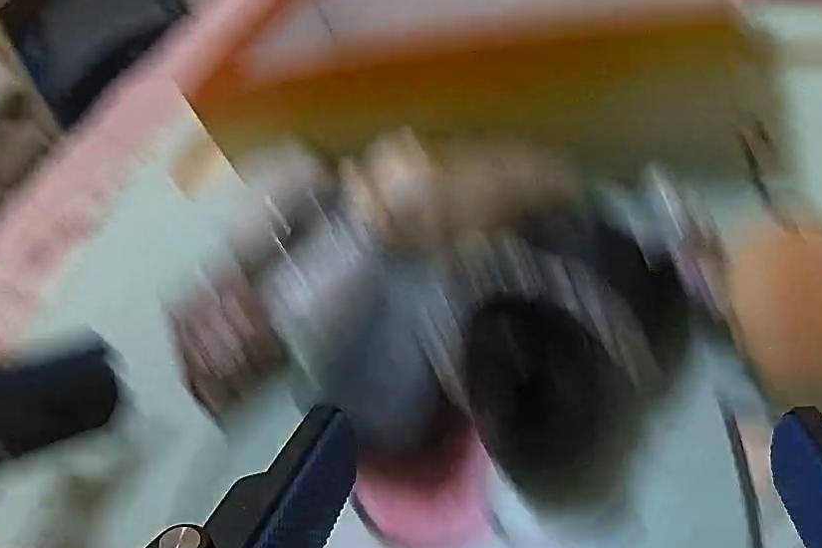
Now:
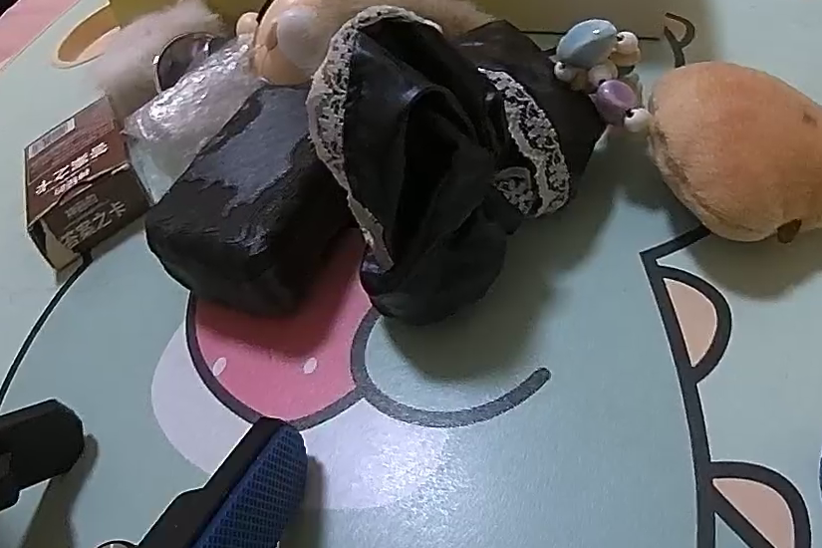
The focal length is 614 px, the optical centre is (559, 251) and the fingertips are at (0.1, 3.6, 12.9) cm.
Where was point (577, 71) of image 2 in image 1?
[660, 258]
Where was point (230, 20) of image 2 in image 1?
[332, 162]
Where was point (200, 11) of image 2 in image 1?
[305, 163]
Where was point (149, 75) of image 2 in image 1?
[273, 237]
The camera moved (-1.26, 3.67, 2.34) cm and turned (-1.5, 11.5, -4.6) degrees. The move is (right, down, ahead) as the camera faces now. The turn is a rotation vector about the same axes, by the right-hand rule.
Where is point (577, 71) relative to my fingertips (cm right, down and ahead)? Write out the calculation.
In image 1: (660, 258)
Lens distortion: small
With the camera's turn undone = (660, 258) rotated by (1.5, -11.5, 4.6) degrees = (536, 245)
Shift in y = 245 - 71 = 174 px
Pixels from centre = 245 - 251 = -6 px
Depth = (focal length * move down - pixels from centre * move ahead) / shift = (614 * 3.67 - (-6) * 2.34) / 174 = (2253.38 - (-14.04)) / 174 = 2267.42 / 174 = 13.0 cm
Right of the camera = (x - centre x) * depth / focal length = (577 - 559) * 13.0 / 614 = 0.4 cm
Down from the camera = (y - centre y) * depth / focal length = (71 - 251) * 13.0 / 614 = -3.8 cm
From the fingertips = (right, down, depth) - fingertips = (0.4, -3.8, 13.0) - (0.1, 3.6, 12.9) = (0.3, -7.4, 0.1) cm
Is that point where the fingertips would close? no
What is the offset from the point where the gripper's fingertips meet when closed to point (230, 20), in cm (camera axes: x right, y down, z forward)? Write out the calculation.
In image 1: (332, 162)
Lens distortion: too large to triangulate
Depth by eye: about 21.0 cm
Right of the camera: about -13.3 cm
Down from the camera: about -9.4 cm
From the fingertips = (right, down, depth) - fingertips = (-13.3, -9.4, 21.0) - (0.1, 3.6, 12.9) = (-13.4, -13.0, 8.1) cm
Is that point where the fingertips would close? no
